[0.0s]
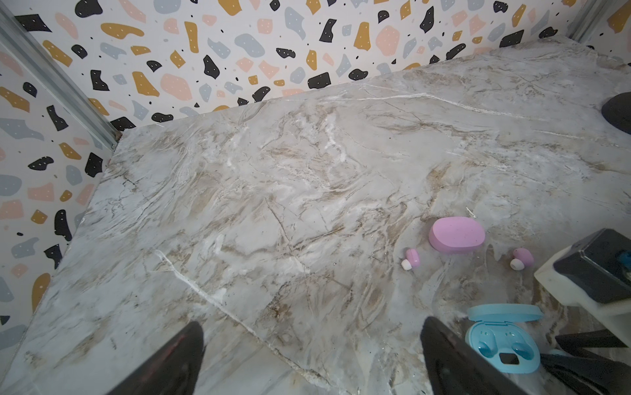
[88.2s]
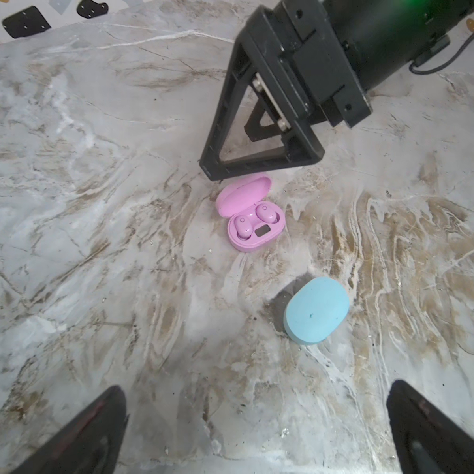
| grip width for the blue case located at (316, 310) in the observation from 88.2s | 0.041 metres |
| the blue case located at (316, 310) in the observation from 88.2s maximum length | 0.061 metres |
